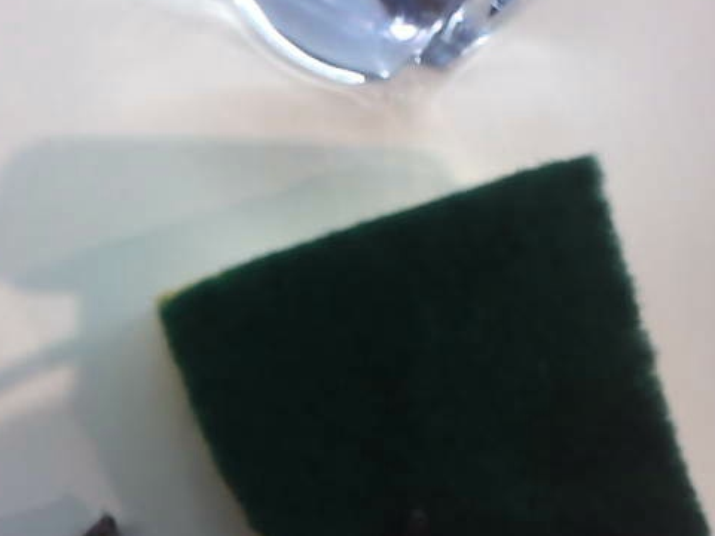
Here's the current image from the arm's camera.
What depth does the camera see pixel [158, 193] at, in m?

Around 0.115 metres.

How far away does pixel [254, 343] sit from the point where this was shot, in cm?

Around 9.2 centimetres.

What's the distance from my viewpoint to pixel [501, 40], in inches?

Around 5.6 inches.

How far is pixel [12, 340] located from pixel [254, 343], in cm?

Around 4.2 centimetres.

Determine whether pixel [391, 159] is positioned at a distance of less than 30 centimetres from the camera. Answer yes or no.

Yes.

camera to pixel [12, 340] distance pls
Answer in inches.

Around 4.1 inches.

